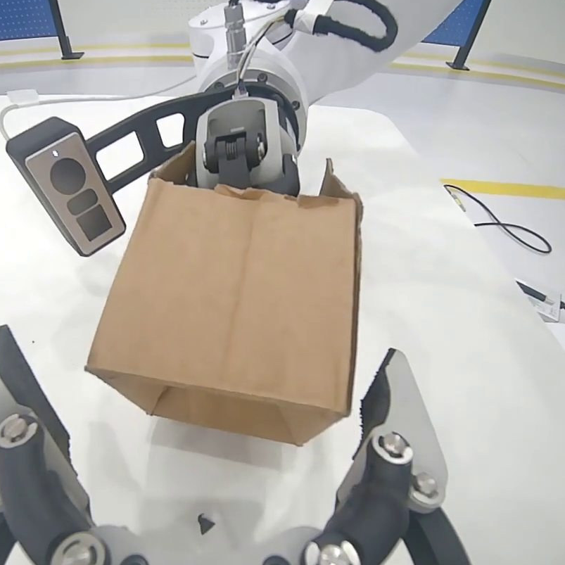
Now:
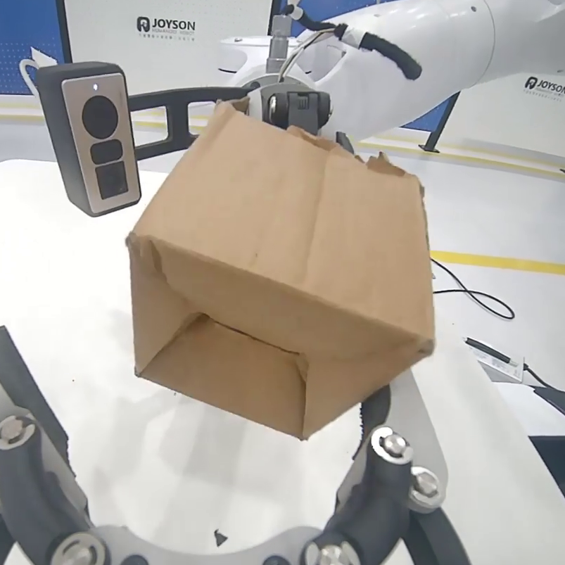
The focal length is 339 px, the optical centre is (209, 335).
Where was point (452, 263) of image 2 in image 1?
[485, 193]
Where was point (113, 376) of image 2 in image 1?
[87, 334]
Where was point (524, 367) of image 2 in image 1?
[561, 305]
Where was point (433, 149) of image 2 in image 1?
[462, 66]
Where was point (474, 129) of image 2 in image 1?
[507, 42]
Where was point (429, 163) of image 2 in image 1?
[458, 83]
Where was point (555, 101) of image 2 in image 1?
out of view
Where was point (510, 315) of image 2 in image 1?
[546, 249]
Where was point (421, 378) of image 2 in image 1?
[460, 319]
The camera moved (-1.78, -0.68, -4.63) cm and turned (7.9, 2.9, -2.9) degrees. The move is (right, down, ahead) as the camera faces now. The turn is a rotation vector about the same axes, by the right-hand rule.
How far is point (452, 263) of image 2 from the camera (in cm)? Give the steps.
Match in image 1: (485, 193)
Lens distortion: too large to triangulate
Depth by eye ≈ 158.5 cm
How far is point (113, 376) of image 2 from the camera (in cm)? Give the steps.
Match in image 1: (87, 334)
Lens distortion: small
Corrected for the turn = (87, 334) rotated by (-7.9, -2.9, 2.9) degrees = (65, 375)
Parallax in x = 65 − 113 = -48 px
Pixels from centre = 65 − 209 = -144 px
Depth = (focal length × move right − pixels from centre × move ahead) ÷ parallax = (339 × (-1.78) − (-144) × (-4.63)) ÷ (-48) = (-603.42 − 666.72) ÷ (-48) = -1270.14 ÷ (-48) = 26.5 cm
